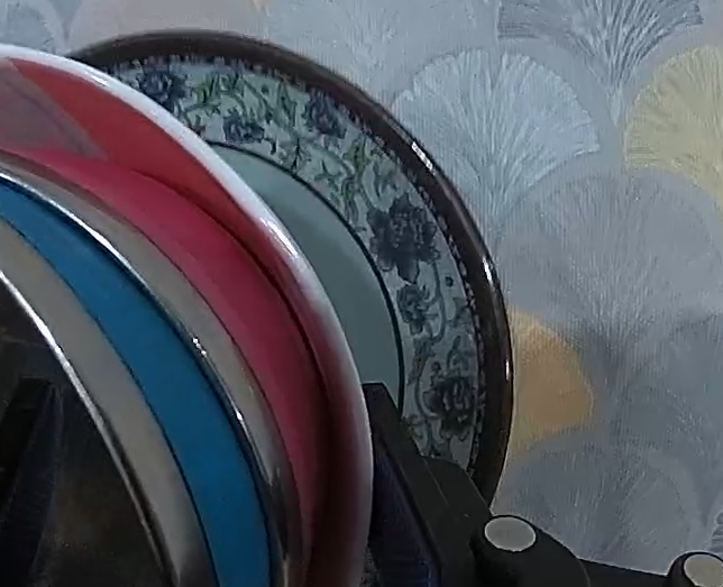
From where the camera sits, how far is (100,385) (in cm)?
6.2

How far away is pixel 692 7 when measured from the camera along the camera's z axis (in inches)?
5.95

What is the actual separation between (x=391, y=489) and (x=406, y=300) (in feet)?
0.204

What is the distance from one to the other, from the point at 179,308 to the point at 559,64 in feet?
0.403

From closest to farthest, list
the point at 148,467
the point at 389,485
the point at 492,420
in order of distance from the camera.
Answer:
the point at 148,467 < the point at 389,485 < the point at 492,420

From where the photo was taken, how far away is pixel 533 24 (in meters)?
0.160

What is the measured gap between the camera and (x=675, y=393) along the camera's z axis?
154 millimetres

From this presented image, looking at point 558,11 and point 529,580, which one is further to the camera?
point 558,11

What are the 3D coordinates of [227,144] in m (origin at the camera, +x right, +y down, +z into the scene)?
(-0.031, -0.035, 0.159)

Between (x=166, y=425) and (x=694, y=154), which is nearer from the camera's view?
(x=166, y=425)

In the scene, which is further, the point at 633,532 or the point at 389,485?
the point at 633,532

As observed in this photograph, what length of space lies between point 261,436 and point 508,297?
9.7 cm

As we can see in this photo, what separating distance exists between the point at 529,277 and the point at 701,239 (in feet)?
0.146

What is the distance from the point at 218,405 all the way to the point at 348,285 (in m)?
0.083

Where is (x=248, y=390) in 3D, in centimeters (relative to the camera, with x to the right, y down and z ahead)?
(-1.3, 1.1, 8.0)

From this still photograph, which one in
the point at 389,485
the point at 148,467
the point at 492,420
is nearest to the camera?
the point at 148,467

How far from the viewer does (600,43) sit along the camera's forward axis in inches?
6.19

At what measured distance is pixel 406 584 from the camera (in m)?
0.085

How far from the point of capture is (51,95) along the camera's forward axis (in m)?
0.094

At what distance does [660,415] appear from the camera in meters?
0.155

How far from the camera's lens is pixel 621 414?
0.516 ft

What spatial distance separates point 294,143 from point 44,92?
68 millimetres

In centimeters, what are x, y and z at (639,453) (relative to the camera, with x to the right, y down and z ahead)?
(6.9, 3.9, 15.6)
